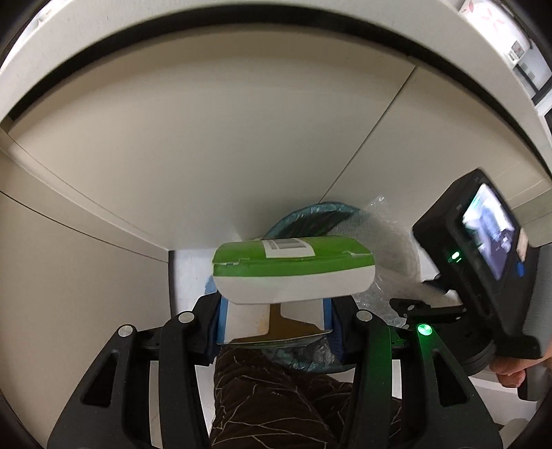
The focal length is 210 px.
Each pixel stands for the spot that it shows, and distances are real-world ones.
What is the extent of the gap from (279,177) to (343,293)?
21.7 centimetres

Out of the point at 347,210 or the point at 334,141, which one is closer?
the point at 334,141

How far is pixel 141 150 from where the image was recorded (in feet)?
0.559

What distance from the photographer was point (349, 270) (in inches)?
2.59

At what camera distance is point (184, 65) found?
9.6 centimetres

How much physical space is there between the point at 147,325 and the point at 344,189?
0.596 metres

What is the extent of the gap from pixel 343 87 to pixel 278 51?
0.057 metres

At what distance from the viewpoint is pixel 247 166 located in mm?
232

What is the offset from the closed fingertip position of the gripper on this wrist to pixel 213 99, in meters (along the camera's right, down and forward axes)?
(-0.044, -0.128, 0.001)

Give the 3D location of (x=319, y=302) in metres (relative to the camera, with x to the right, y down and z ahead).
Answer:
(0.019, 0.032, 0.085)

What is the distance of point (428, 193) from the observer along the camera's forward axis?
0.339 m

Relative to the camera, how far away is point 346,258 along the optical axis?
0.067m

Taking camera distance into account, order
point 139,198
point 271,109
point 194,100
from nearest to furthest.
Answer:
point 194,100 < point 271,109 < point 139,198

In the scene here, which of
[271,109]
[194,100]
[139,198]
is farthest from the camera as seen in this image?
[139,198]

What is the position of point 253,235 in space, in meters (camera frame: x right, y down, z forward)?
(-0.053, 0.021, 0.548)

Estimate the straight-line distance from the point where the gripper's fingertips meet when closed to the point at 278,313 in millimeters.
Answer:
48

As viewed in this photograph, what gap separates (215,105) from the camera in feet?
0.452

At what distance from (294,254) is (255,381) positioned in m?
0.367

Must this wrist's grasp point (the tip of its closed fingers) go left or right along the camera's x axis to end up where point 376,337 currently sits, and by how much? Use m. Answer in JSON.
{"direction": "right", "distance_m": 0.037}

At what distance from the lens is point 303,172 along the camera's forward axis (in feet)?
0.837

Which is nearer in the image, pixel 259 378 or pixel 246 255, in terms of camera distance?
pixel 246 255

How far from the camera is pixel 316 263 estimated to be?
0.066 meters

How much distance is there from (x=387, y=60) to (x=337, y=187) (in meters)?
0.215

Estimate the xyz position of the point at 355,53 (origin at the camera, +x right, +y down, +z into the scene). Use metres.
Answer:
(0.052, -0.111, 0.095)

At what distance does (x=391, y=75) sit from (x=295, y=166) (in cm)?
15.1

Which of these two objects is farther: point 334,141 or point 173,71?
point 334,141

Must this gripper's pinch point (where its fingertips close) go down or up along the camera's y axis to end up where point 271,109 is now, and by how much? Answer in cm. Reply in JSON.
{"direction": "up", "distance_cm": 12.7}
